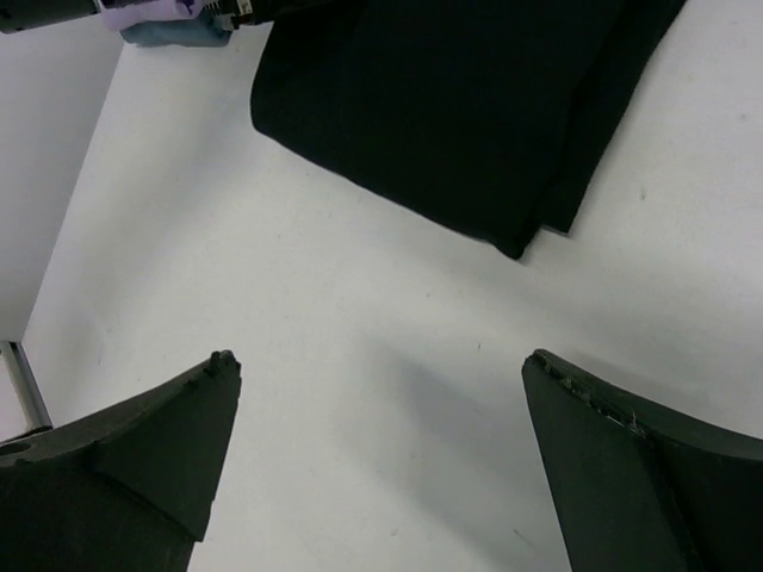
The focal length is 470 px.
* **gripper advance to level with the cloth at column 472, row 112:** 0.126 m.
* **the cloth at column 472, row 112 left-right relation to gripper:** Right.
